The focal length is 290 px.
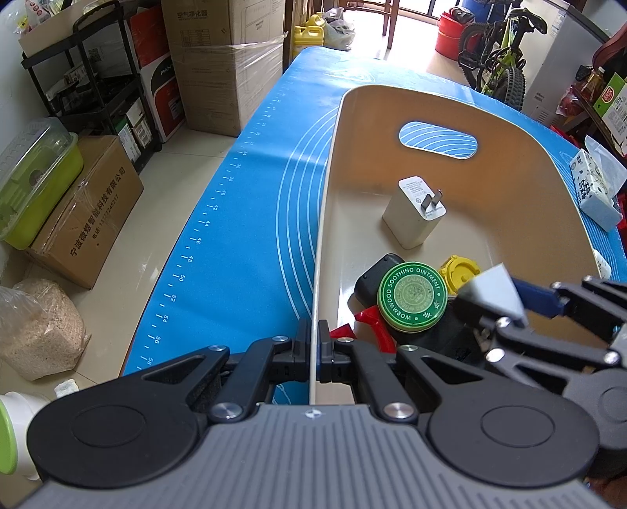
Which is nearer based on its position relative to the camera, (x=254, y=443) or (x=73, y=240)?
(x=254, y=443)

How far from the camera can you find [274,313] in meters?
0.234

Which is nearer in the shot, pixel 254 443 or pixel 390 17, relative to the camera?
pixel 254 443

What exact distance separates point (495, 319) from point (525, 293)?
48 millimetres

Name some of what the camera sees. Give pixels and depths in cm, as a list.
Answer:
- counter [243, 235]: 26.6 cm
- green ointment tin [412, 296]: 19.0 cm

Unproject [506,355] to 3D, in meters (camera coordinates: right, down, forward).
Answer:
(0.079, 0.041, 0.098)

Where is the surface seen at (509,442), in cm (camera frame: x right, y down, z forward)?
(4.1, 3.9, 4.3)

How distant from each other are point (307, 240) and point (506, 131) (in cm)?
22.1

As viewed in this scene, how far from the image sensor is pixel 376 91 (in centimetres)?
20.8

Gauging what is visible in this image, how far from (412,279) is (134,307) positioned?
0.739 meters

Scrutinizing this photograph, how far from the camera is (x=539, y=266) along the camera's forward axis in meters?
0.208

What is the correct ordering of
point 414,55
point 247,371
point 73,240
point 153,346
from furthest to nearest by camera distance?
point 414,55, point 73,240, point 153,346, point 247,371

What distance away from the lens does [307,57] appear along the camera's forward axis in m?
0.448

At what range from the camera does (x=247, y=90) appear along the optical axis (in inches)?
33.53

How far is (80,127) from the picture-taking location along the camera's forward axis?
619mm

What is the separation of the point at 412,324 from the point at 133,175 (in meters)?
0.909

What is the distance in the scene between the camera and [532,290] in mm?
151

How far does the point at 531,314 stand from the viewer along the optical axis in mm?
206
